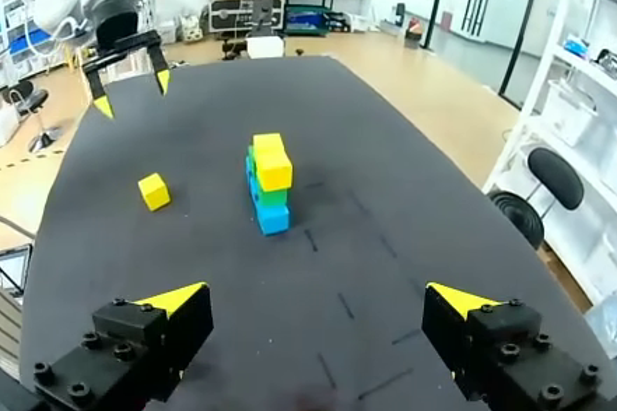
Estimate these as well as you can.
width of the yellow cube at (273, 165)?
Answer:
About 1.4 in
